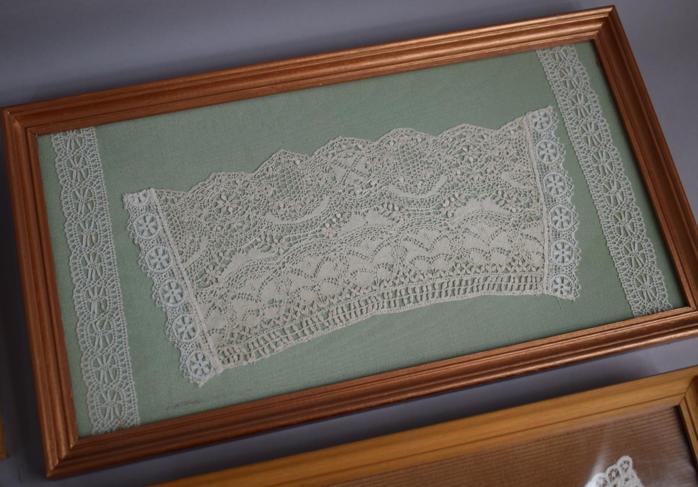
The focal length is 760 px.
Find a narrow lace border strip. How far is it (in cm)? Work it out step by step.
Position in the image: (95, 282)
Endpoints: (74, 131), (116, 428)
Span in the image = √((116 - 74)² + (428 - 131)²) = 300 px
True span ≈ 18.0 cm
Depth = focal length · true span / span in the image = 760 · 18.0 / 300 = 45.6 cm
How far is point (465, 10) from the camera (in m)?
0.522
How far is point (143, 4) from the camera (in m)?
0.492
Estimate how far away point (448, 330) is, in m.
0.461
